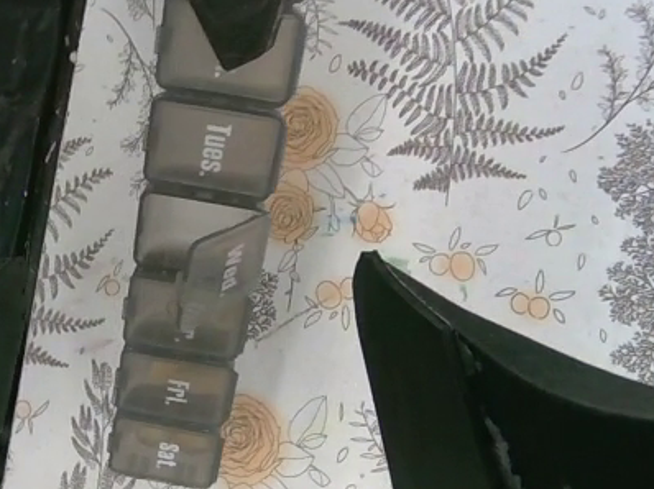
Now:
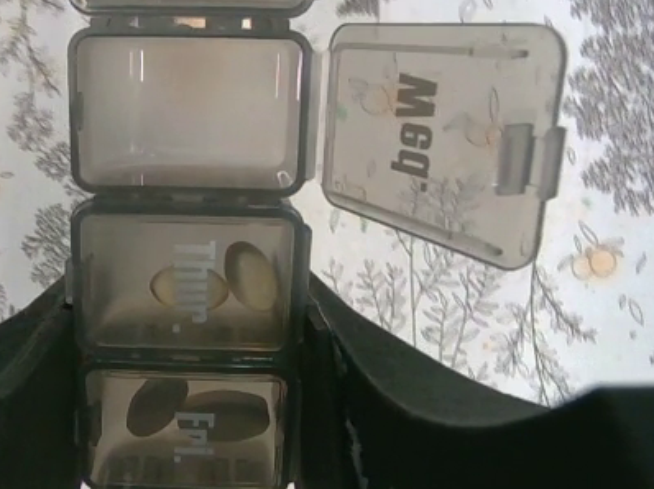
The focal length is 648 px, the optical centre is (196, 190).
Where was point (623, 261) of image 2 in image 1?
hidden
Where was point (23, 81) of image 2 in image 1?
hidden
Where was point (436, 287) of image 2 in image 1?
hidden
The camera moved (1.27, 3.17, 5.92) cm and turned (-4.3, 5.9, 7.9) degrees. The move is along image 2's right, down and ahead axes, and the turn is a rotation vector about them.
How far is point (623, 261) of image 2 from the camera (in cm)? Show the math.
Same point in image 1: hidden, so can't triangulate
Depth ≈ 23.7 cm
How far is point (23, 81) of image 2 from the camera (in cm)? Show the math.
Same point in image 1: hidden, so can't triangulate
Depth ≈ 24.9 cm
